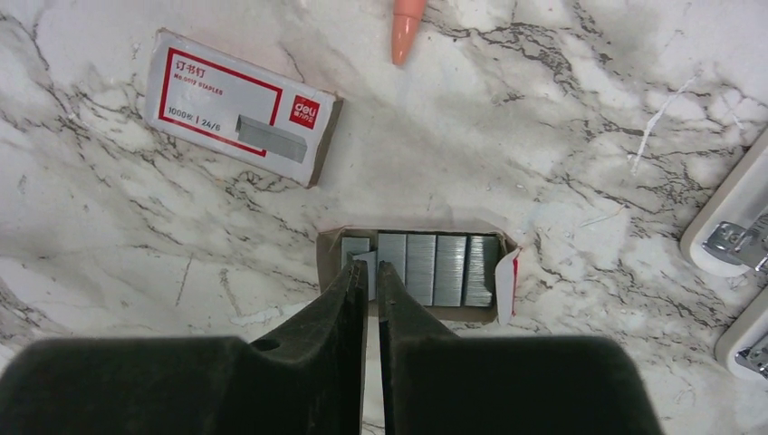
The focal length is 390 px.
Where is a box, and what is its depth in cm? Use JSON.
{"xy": [233, 108], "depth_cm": 14.6}
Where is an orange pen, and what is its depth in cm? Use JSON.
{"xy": [407, 23], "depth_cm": 14.0}
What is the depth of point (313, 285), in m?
0.186
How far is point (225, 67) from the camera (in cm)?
14.2
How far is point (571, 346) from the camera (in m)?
0.034
